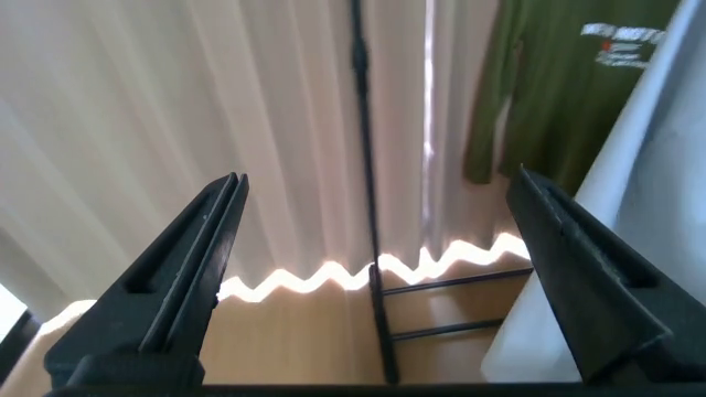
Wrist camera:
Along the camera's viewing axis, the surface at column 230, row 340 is 110.7 cm out.
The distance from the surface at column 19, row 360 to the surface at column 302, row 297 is 94.4 cm.
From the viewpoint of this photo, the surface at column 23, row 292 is 120.9 cm away.
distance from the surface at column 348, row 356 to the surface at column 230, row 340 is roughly 37.5 cm
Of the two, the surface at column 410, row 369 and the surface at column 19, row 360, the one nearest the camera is the surface at column 410, row 369.
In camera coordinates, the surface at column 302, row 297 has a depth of 117.8 cm.
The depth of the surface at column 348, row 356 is 103.4 cm.
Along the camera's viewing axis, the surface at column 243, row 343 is 109.4 cm out.
